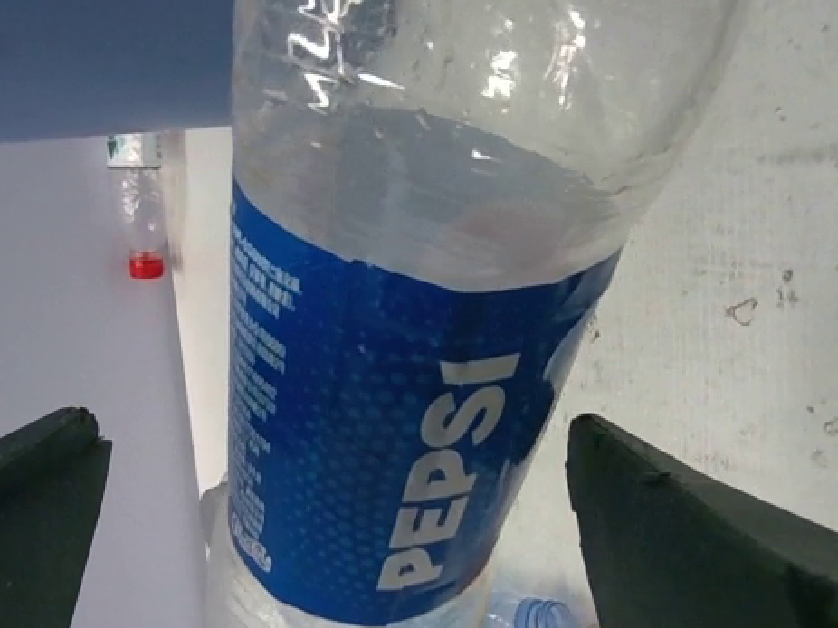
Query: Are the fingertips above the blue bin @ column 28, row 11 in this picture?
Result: no
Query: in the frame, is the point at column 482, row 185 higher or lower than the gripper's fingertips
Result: higher
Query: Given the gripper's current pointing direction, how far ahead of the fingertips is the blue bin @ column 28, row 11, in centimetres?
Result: 23.6
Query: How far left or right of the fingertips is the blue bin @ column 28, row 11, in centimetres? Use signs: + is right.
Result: -13.9
